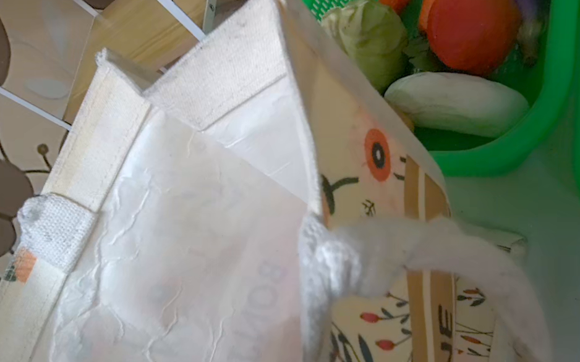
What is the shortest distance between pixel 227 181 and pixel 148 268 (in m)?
0.07

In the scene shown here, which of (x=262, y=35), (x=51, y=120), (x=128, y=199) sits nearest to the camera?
(x=262, y=35)

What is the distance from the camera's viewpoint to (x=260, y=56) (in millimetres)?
153

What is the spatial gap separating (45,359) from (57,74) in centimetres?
60.1

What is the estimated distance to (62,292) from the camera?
0.23 meters

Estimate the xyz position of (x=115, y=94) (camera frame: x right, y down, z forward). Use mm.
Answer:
(-88, -41, 206)

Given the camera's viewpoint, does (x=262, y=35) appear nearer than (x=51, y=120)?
Yes

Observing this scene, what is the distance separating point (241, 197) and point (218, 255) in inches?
1.56

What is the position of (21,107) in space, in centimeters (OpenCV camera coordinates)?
(-43.2, -11.2, 65.4)

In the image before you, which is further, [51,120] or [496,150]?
[51,120]

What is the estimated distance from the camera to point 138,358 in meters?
0.24

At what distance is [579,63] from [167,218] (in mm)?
265

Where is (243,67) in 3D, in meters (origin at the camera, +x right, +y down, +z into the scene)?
(-0.018, -0.041, 0.159)

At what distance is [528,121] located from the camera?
0.874 feet

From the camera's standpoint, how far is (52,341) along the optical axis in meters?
0.22

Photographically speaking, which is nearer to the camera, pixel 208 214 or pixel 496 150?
pixel 208 214

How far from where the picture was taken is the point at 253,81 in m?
0.16

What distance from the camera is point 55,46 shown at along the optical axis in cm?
68.7

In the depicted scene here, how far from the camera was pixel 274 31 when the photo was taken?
5.57 inches

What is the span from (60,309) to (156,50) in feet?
1.08

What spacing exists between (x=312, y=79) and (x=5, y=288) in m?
0.20

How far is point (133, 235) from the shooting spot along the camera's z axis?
0.749 ft

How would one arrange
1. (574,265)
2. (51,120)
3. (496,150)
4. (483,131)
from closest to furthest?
(496,150) → (574,265) → (483,131) → (51,120)
